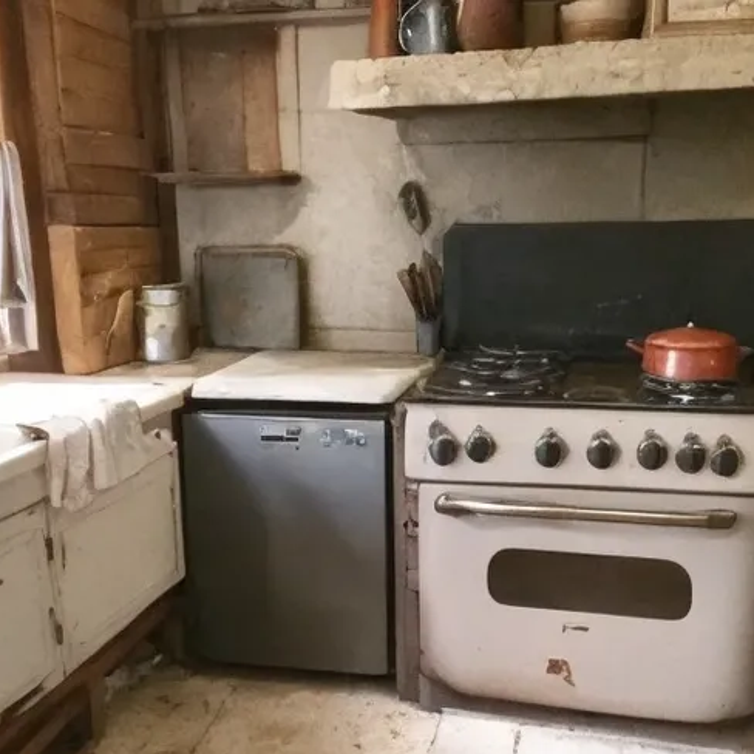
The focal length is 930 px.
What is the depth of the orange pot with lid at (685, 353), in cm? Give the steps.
Edge pixels: (633, 351), (742, 347)
Actual size ≈ 24.5 cm
Size in pixels = √((742 - 633)² + (351 - 347)²) = 109 px
Depth = focal length · actual size / size in pixels = 930 · 24.5 / 109 = 209.0 cm
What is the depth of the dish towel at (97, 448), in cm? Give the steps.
Edge pixels: (48, 492), (175, 441)
Actual size ≈ 28.2 cm
Size in pixels = √((175 - 48)² + (492 - 441)²) = 137 px
Depth = focal length · actual size / size in pixels = 930 · 28.2 / 137 = 191.4 cm
